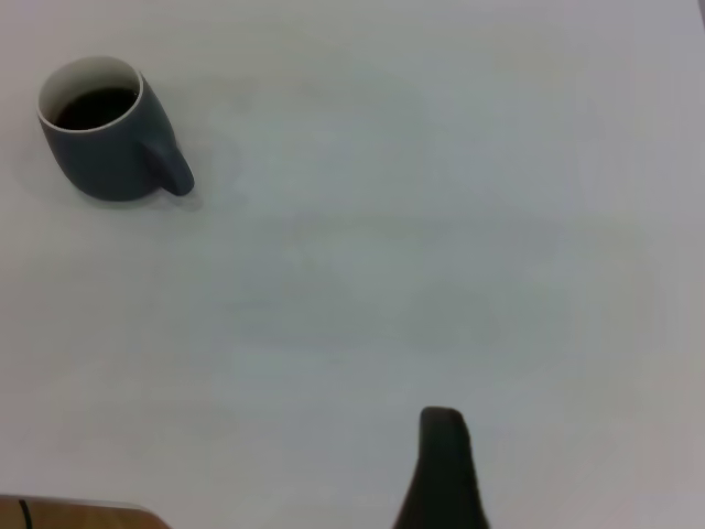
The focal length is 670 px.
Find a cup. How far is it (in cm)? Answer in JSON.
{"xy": [126, 157], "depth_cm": 56.5}
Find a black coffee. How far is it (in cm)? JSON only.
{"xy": [104, 105], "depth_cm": 59.0}
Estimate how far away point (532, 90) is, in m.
0.711
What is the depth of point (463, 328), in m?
0.579
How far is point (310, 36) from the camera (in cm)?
74.3
